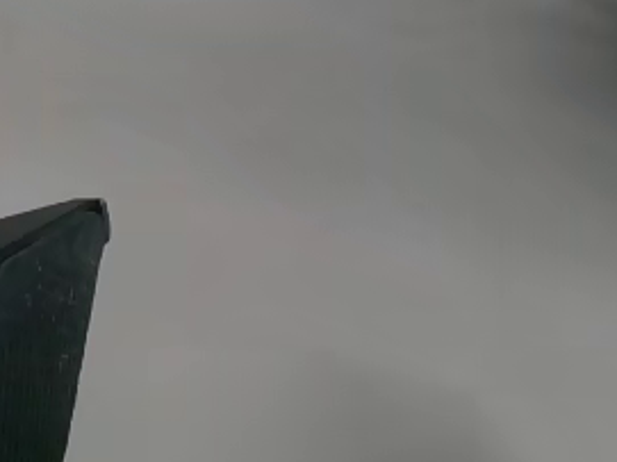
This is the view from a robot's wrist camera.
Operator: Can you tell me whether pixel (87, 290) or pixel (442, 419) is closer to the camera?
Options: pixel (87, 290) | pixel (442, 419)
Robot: pixel (87, 290)
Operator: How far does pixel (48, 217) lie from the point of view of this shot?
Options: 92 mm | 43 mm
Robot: 92 mm
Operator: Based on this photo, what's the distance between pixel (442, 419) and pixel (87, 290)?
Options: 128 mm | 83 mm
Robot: 83 mm
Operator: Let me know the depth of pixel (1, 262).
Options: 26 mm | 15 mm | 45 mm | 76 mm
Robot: 76 mm
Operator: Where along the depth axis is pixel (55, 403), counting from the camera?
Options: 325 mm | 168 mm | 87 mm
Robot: 87 mm
